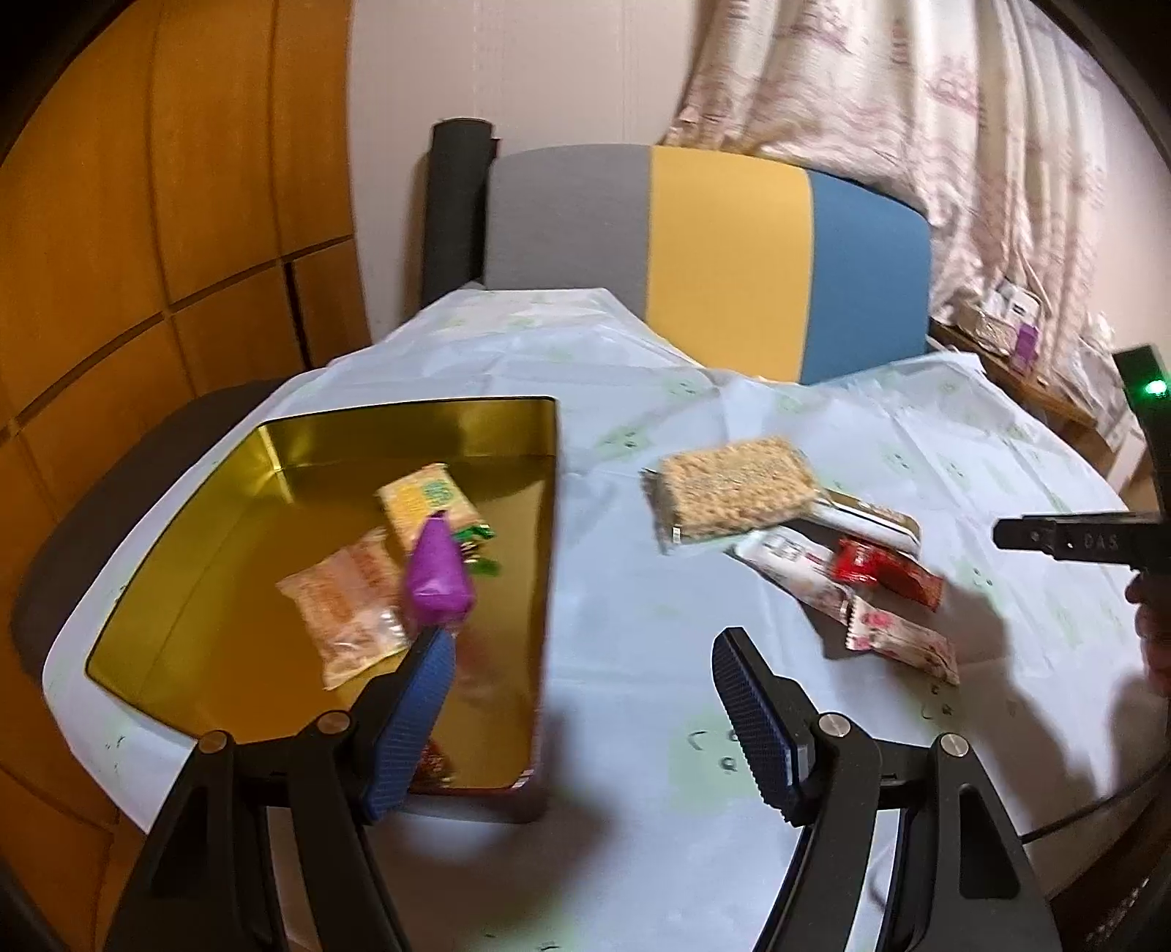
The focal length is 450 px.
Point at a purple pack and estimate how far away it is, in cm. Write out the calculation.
Location: (438, 572)
Endpoints: (418, 539), (453, 631)
Size in pixels = sqrt((453 - 418)^2 + (631 - 539)^2) = 98 px
Real size ≈ 4.4 cm
Depth = focal length * real size / size in pixels = 450 * 4.4 / 98 = 20.2 cm
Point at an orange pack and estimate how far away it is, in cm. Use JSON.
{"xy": [348, 601], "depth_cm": 21.1}
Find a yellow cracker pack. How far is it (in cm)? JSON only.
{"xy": [425, 499], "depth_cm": 27.8}
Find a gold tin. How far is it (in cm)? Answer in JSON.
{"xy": [220, 528], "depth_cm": 27.6}
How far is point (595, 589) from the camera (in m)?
0.251
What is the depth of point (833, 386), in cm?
91.4
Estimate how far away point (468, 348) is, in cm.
54.0
